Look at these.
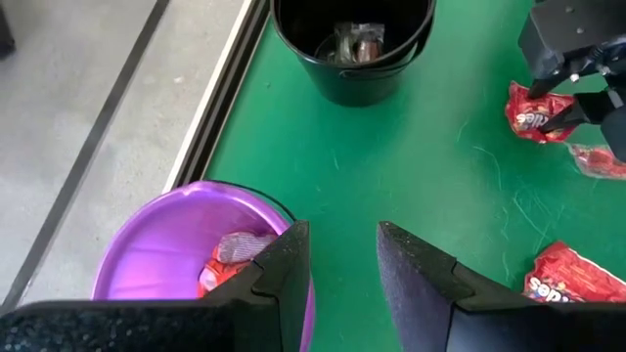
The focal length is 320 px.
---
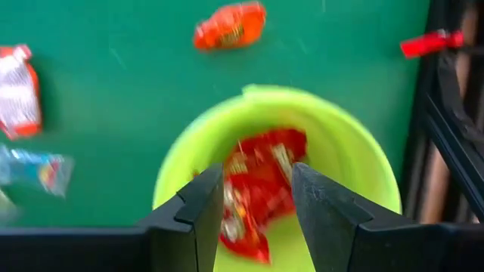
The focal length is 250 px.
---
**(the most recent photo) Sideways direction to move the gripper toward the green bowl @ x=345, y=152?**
right

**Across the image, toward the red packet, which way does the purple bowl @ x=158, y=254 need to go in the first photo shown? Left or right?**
right

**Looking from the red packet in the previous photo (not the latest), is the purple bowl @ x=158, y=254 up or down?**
down

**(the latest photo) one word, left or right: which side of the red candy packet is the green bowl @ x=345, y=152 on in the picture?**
right

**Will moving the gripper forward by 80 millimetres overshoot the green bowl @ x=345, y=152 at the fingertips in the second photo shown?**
yep

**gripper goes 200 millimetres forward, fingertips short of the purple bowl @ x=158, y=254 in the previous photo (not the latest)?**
nope

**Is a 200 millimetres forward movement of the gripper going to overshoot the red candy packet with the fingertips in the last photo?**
yep

